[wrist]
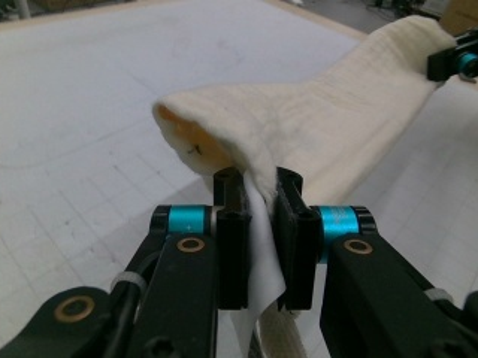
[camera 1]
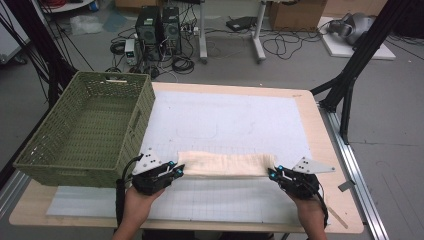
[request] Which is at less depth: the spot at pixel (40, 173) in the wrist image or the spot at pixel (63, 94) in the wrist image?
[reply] The spot at pixel (40, 173) in the wrist image sits closer.
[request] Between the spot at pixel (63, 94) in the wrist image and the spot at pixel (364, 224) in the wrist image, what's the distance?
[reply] Roughly 11.1 inches in a straight line.
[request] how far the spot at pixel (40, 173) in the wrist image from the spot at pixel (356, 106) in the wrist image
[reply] Looks like 8.3 inches.
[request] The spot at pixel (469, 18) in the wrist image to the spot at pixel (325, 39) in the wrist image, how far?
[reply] That's roughly 108.1 inches.
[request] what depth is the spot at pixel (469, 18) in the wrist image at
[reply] Roughly 97.2 inches from the viewpoint.
